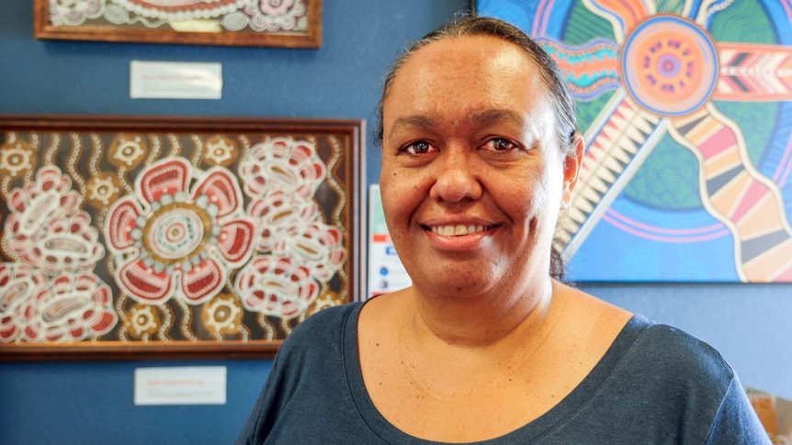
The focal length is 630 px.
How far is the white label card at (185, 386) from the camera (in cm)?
128.4
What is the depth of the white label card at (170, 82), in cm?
129.1
